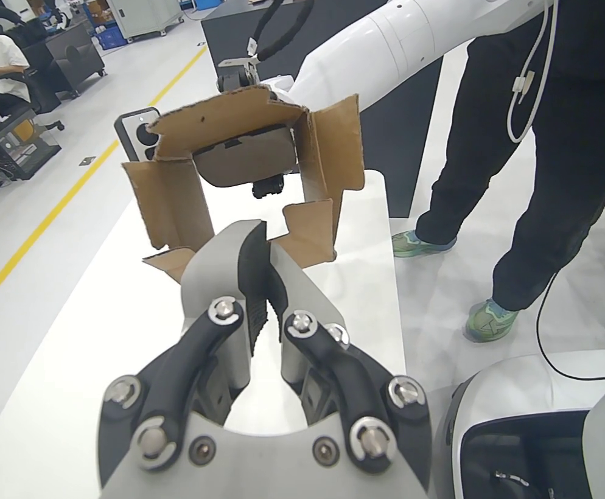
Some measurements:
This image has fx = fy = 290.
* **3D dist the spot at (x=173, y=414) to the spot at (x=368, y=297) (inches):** 16.2
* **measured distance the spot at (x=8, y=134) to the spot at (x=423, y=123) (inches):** 118.3
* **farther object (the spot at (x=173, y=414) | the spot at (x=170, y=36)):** spot at (x=170, y=36)
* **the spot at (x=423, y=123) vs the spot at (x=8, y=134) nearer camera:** spot at (x=423, y=123)
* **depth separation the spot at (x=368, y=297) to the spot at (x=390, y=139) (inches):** 25.8
